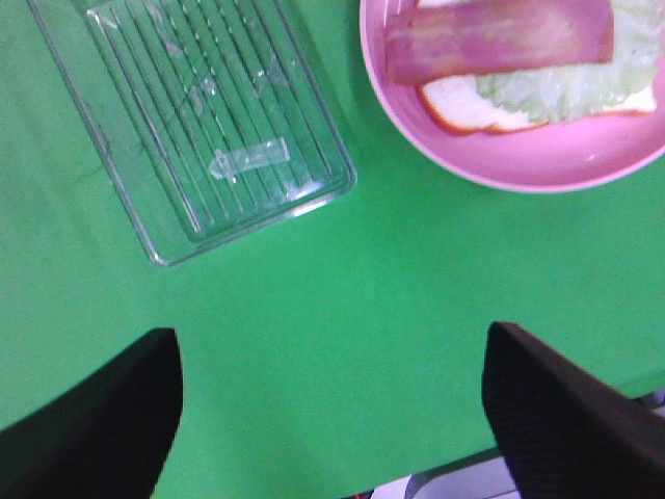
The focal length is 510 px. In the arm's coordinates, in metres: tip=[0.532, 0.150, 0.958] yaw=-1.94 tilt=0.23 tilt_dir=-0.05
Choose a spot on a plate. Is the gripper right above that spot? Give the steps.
Plate: pixel (587, 153)
Where the gripper would land: (349, 226)
Offset right in the picture ≈ 0.145 m
Offset up in the picture ≈ 0.051 m
Picture right, in the arm's axes = (cos(yaw), sin(yaw)) = (cos(-1.94), sin(-1.94)) = (-0.361, -0.933)
Picture up, in the arm's axes = (-sin(yaw), cos(yaw)) = (0.933, -0.361)
Move = offset right · picture right + offset up · picture up = 0.145 · (-0.361, -0.933) + 0.051 · (0.933, -0.361) = (-0.005, -0.154) m
New position = tip + move = (0.532, 0.150) + (-0.005, -0.154) = (0.527, -0.004) m
Length of the move = √((-0.005)² + (-0.154)²) = 0.154 m
Lined up (within 0.02 m)? 0.154 ≥ 0.02, so no
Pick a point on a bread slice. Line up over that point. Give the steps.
Bread slice: pixel (451, 99)
Where the gripper would land: (349, 226)
Offset right in the picture ≈ 0.060 m
Offset up in the picture ≈ 0.081 m
Picture right, in the arm's axes = (cos(yaw), sin(yaw)) = (cos(-1.94), sin(-1.94)) = (-0.361, -0.933)
Picture up, in the arm's axes = (-sin(yaw), cos(yaw)) = (0.933, -0.361)
Move = offset right · picture right + offset up · picture up = 0.060 · (-0.361, -0.933) + 0.081 · (0.933, -0.361) = (0.054, -0.085) m
New position = tip + move = (0.532, 0.150) + (0.054, -0.085) = (0.586, 0.065) m
Length of the move = √(0.054² + (-0.085)²) = 0.101 m
Lined up already (within 0.02 m)? 0.101 ≥ 0.02, so no
